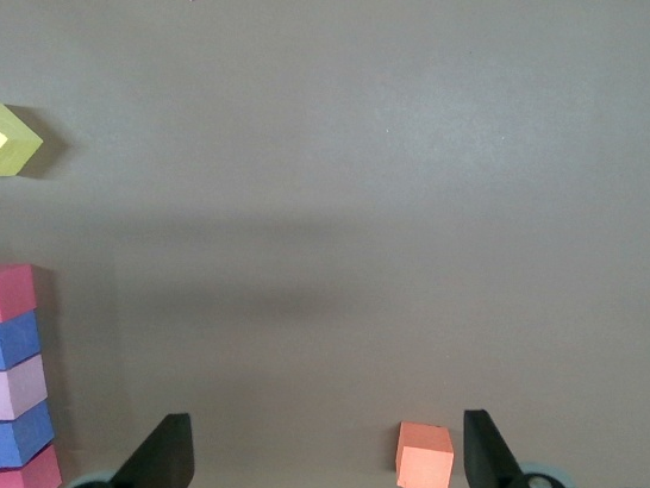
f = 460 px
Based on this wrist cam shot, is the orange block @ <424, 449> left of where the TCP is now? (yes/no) no
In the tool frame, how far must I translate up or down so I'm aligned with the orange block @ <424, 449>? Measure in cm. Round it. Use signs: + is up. -23
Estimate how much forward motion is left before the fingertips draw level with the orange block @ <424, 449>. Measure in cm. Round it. 37
